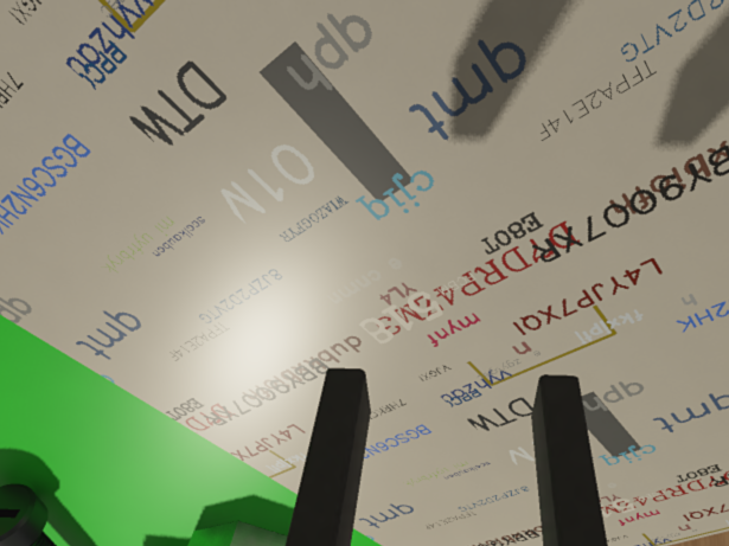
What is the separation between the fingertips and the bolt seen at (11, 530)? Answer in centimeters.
17.9
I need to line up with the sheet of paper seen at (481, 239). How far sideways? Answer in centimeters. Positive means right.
+0.6
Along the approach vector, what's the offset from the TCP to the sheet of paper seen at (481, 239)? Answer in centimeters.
3.5
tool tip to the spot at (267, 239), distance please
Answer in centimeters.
5.5
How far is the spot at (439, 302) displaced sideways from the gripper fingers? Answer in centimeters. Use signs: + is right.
-0.4
